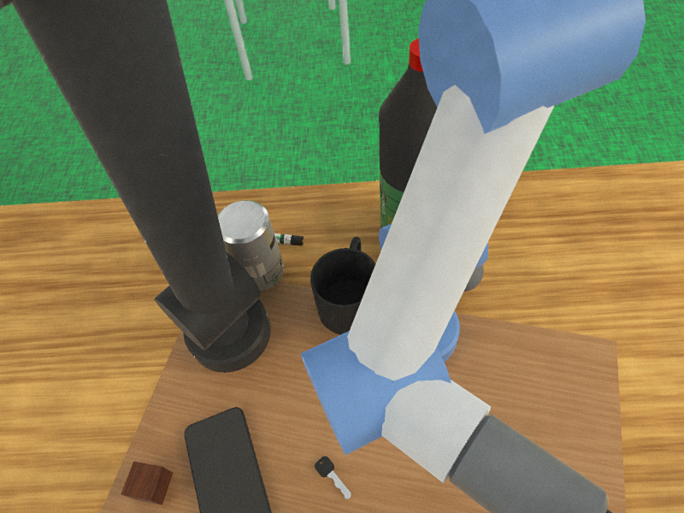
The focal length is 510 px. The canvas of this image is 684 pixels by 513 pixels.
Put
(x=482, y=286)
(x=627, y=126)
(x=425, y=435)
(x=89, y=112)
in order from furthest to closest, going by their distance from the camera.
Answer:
(x=627, y=126), (x=482, y=286), (x=425, y=435), (x=89, y=112)

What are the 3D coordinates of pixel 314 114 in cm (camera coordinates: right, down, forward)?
(-9.8, -50.1, 179.8)

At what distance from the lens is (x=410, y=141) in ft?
1.67

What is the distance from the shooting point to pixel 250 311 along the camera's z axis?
639 mm

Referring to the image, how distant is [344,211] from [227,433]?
0.35m

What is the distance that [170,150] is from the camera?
0.29 m

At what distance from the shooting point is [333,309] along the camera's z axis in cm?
59.3

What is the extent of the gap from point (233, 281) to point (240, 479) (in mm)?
217

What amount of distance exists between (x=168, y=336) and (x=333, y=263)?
0.782 feet

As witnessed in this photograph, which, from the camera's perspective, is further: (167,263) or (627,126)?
(627,126)

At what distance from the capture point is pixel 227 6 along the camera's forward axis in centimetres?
168.6

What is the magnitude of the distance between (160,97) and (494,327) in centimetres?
51.0

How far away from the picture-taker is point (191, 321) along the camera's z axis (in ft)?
1.74

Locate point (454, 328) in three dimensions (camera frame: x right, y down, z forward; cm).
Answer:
(13.4, 8.6, 60.7)

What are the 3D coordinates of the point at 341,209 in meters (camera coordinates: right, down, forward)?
(-0.001, -0.070, 0.766)

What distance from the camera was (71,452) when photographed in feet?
1.95

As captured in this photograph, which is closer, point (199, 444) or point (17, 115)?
point (199, 444)

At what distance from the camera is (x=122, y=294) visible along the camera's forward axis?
0.71 metres

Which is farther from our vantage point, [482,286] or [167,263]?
[482,286]

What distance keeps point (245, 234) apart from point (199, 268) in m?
0.17

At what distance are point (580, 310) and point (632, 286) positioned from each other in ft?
0.26

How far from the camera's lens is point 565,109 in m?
1.72

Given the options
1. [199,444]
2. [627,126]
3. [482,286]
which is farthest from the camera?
[627,126]
